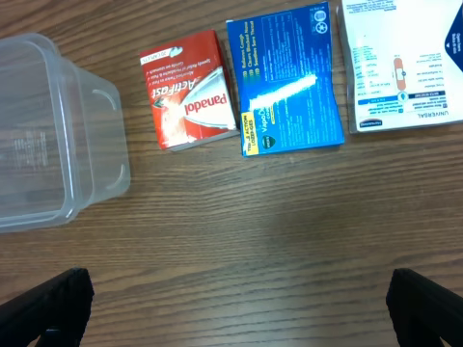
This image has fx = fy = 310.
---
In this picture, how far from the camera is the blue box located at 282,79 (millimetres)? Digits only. 246
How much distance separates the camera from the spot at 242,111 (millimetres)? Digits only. 253
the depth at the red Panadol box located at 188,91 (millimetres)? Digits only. 264
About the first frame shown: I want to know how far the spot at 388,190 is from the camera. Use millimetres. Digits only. 264
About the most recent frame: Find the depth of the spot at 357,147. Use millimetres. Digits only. 267
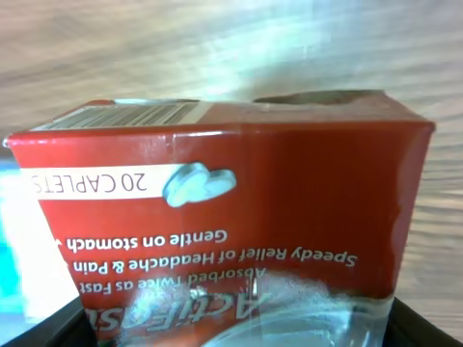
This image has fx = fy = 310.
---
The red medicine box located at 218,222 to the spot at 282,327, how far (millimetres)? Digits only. 29
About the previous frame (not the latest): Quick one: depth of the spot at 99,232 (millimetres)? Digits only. 323
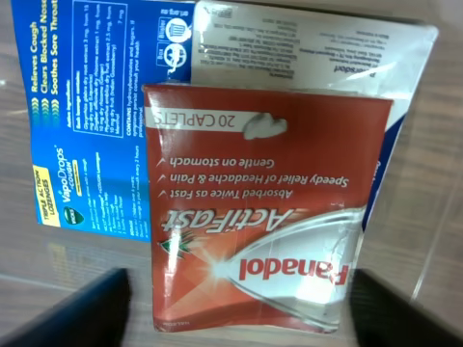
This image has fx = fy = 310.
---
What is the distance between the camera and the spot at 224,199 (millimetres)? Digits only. 99
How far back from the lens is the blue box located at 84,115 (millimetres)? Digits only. 138
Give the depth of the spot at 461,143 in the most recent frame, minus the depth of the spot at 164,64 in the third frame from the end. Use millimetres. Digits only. -115
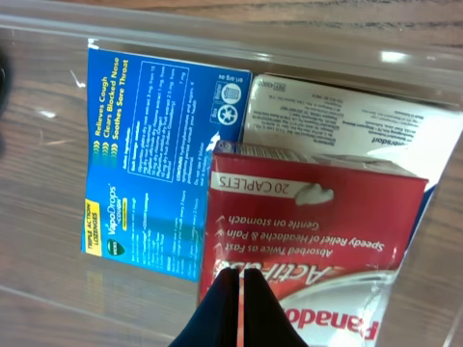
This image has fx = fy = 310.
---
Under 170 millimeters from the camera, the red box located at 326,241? yep
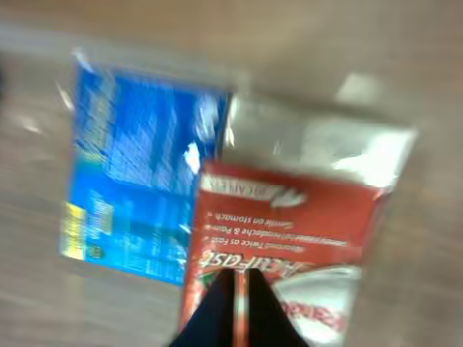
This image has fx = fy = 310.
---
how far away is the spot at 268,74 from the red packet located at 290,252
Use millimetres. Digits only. 104
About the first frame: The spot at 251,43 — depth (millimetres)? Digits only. 250
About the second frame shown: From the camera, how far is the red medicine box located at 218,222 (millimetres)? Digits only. 58
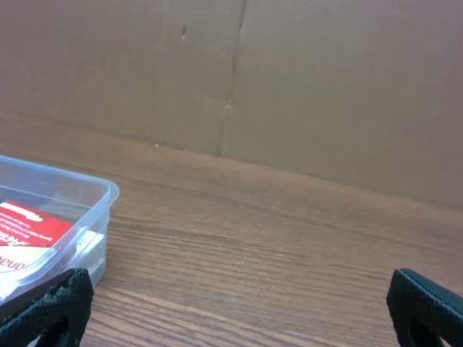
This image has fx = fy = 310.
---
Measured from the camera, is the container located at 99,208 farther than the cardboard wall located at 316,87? nope
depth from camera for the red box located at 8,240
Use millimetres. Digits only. 250
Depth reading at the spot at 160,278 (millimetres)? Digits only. 335
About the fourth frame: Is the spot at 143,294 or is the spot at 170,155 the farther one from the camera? spot at 143,294
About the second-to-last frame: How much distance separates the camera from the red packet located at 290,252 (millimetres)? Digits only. 122
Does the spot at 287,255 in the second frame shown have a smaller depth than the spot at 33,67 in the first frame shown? yep
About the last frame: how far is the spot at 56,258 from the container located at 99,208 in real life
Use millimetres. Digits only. 60
